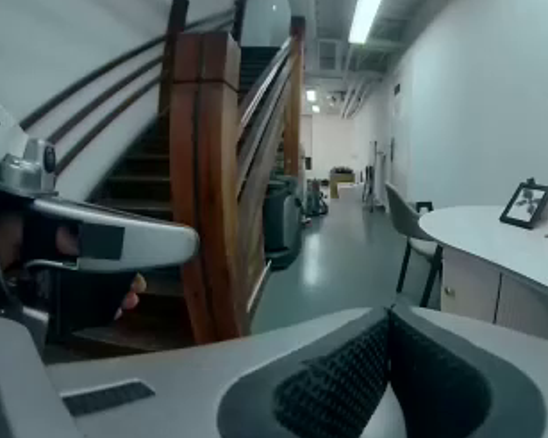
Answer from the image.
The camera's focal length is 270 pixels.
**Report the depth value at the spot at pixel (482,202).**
1.23 metres

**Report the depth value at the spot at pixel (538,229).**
0.51 metres

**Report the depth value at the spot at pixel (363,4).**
1.93 metres

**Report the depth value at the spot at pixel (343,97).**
4.35 metres

